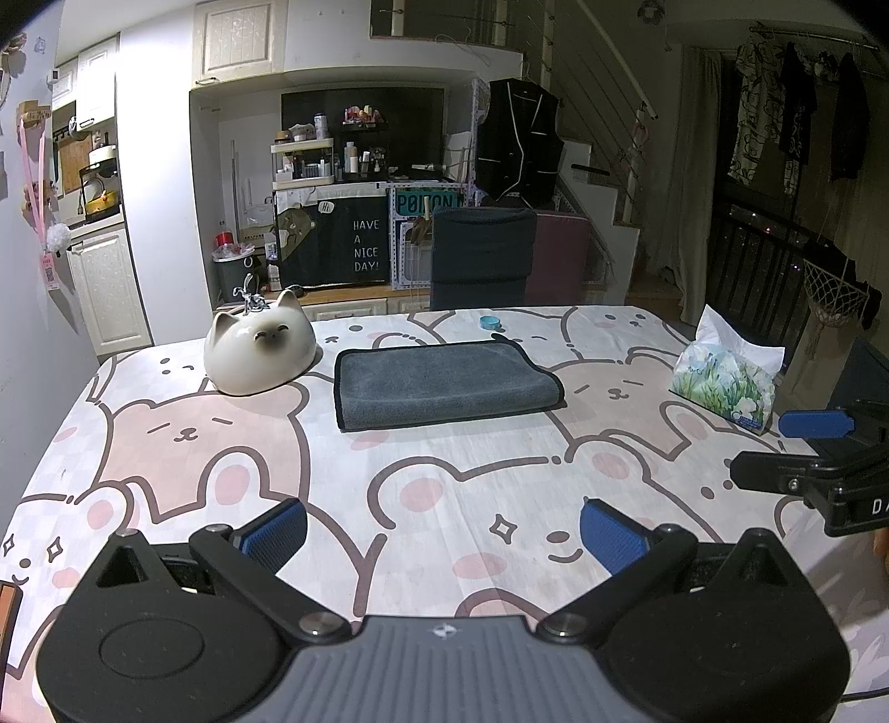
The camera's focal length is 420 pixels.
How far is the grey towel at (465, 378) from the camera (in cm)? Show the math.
Physical span ≈ 30.5 cm
Endpoints: (333, 393), (547, 370)
Apparent span = √((547 - 333)² + (393 - 370)²) = 215 px
Distance from the camera = focal length · physical span / apparent span = 420 · 30.5 / 215 = 59.6 cm
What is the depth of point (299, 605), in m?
0.07
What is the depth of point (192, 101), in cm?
134.8
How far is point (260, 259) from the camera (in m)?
2.17
